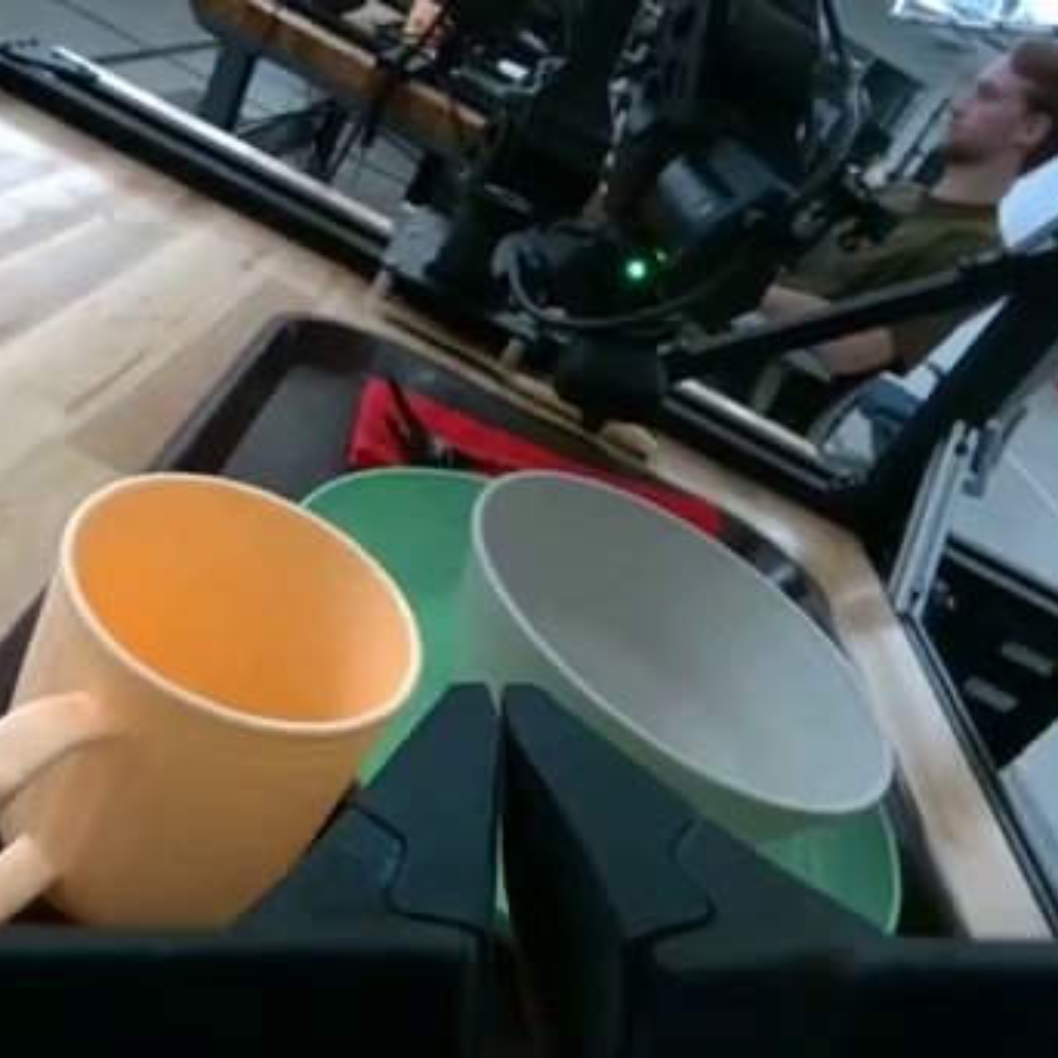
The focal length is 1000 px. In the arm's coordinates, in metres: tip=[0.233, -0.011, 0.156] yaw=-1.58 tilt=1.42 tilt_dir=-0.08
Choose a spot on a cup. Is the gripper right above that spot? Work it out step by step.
Cup: at (618, 615)
Where the gripper would land: below the picture
Offset right in the picture ≈ 0.139 m
Offset up in the picture ≈ 0.284 m
Picture right, in the arm's axes = (cos(yaw), sin(yaw)) = (cos(-1.58), sin(-1.58)) = (-0.009, -1.000)
Picture up, in the arm's axes = (-sin(yaw), cos(yaw)) = (1.000, -0.009)
Move = offset right × picture right + offset up × picture up = 0.139 × (-0.009, -1.000) + 0.284 × (1.000, -0.009) = (0.283, -0.142) m
New position = tip + move = (0.233, -0.011) + (0.283, -0.142) = (0.516, -0.153) m
Length of the move = √(0.283² + (-0.142)²) = 0.317 m
Lined up (within 0.02 m)? 0.317 ≥ 0.02, so no
